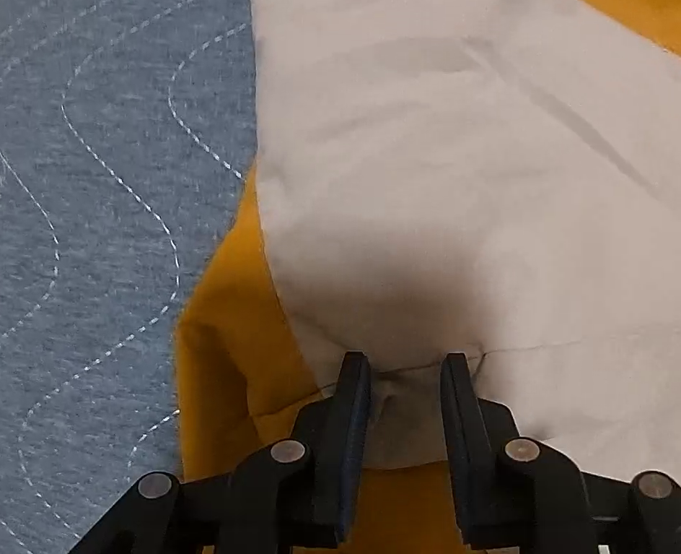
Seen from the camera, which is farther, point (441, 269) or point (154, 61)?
point (154, 61)

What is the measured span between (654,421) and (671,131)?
0.391 feet

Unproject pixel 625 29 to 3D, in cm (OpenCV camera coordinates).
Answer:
(12.2, -10.9, 14.2)

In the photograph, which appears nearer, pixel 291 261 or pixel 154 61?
pixel 291 261

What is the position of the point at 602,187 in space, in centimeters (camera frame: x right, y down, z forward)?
(9.1, -3.1, 13.4)

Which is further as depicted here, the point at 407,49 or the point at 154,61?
the point at 154,61

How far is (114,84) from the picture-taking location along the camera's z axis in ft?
0.511

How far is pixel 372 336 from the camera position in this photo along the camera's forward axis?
122 mm

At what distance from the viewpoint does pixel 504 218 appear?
12.7 centimetres

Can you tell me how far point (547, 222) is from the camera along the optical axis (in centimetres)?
13.0

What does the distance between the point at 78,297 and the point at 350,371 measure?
106mm

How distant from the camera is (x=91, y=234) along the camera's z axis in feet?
0.483

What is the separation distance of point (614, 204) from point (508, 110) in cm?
5.2

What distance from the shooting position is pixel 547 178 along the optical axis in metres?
0.131

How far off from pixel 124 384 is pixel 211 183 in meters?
0.078

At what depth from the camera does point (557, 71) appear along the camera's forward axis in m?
0.133

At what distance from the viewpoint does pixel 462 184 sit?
0.412 feet

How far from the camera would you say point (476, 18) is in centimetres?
12.6

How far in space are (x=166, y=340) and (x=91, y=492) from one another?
0.224 ft

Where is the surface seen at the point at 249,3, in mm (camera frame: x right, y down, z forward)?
(-43, -116, 164)

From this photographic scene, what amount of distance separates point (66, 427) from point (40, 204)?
0.281 ft
